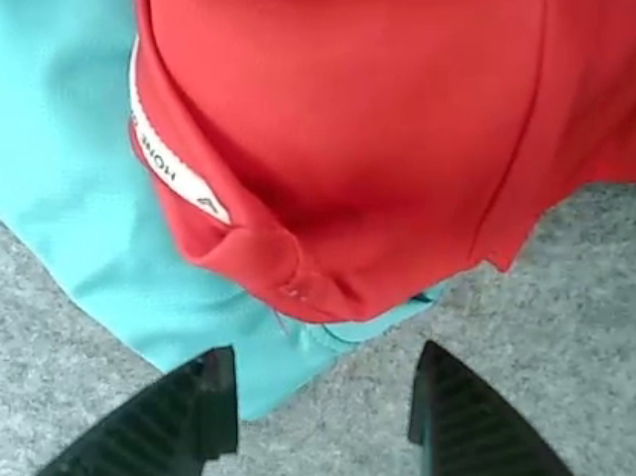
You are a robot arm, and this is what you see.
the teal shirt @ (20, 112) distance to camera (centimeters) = 17
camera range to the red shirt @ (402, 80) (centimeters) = 14
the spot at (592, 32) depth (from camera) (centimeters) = 15
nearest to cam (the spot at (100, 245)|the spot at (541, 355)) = spot at (100, 245)
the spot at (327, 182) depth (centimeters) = 14
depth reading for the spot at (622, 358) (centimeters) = 23
